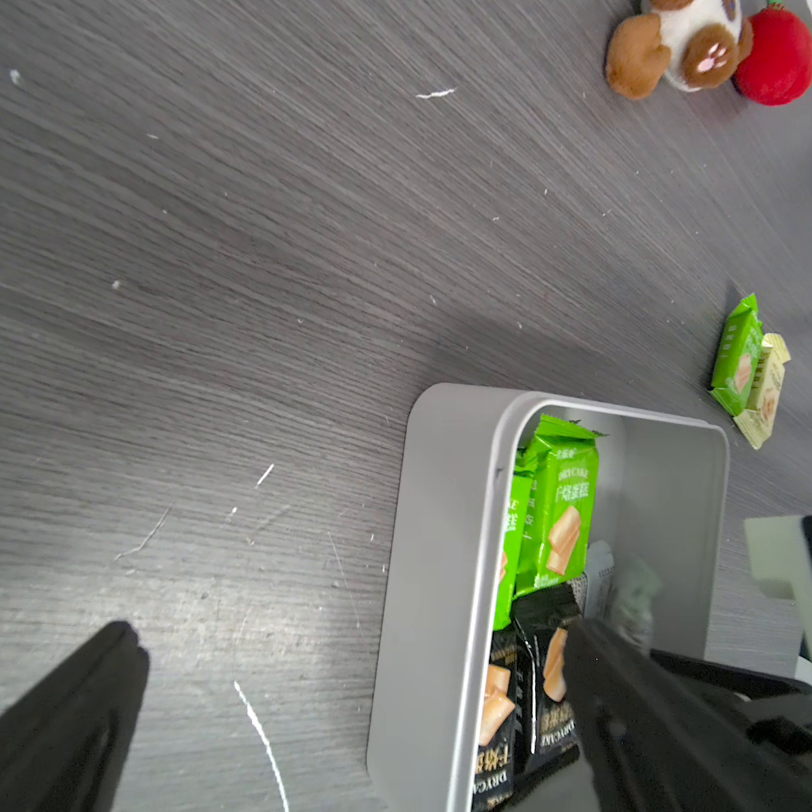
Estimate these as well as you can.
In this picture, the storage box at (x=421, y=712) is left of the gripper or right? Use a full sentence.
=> Relative to the gripper, the storage box at (x=421, y=712) is on the right.
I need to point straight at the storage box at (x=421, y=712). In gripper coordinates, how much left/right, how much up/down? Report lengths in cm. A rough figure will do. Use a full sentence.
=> To center the storage box at (x=421, y=712) on the tool axis, the gripper moves 3 cm to the right and 10 cm down.
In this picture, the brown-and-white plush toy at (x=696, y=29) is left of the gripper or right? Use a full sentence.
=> Relative to the gripper, the brown-and-white plush toy at (x=696, y=29) is on the right.
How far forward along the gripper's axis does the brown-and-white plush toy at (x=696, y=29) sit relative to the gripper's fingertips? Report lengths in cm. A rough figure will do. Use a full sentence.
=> The approach-axis offset between the TCP and the brown-and-white plush toy at (x=696, y=29) is 26 cm.
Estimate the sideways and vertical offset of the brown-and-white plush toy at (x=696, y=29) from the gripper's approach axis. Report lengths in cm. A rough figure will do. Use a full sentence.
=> The alignment correction needed for the brown-and-white plush toy at (x=696, y=29) in the end effector's frame is 21 cm to the right and 15 cm up.
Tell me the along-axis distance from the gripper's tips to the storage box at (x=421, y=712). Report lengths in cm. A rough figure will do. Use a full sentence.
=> The approach depth from the fingertips to the storage box at (x=421, y=712) is about 5 cm.
